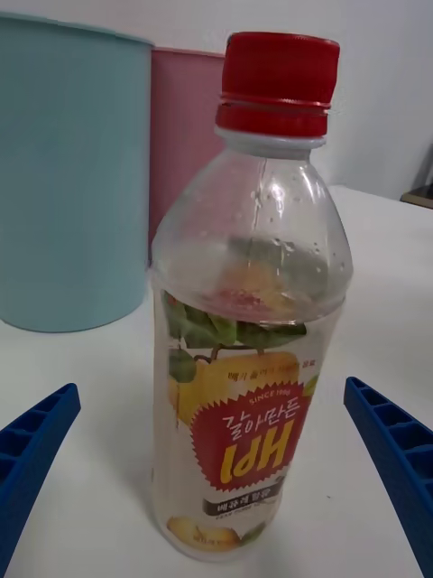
Locate a pink bin and estimate the distance from the camera (cm).
(183, 135), 33.8 centimeters
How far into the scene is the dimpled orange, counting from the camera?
dimpled orange not found
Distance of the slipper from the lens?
slipper not found
Tell me how far into the scene the spot at pixel (179, 365) sits, measured from the camera.
11.8 centimeters
